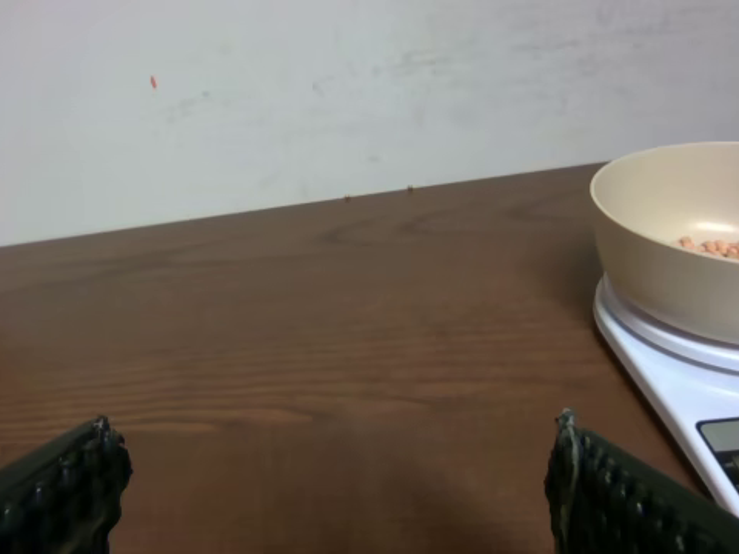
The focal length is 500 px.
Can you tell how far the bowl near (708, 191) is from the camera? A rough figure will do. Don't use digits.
Three hundred forty-four millimetres.

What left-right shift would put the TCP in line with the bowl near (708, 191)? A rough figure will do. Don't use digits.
Right two hundred fifty-six millimetres.

